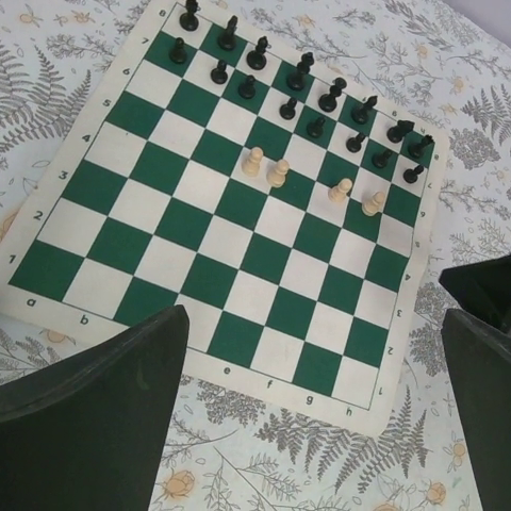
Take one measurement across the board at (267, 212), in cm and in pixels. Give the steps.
Physical size ~ 33.7 cm
Opposite edges: (63, 145), (426, 265)
Size in the image = sqrt((426 - 63)**2 + (265 - 145)**2) = 382 px
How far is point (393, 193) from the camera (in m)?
0.47
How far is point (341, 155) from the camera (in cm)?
45.6
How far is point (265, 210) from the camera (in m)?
0.41
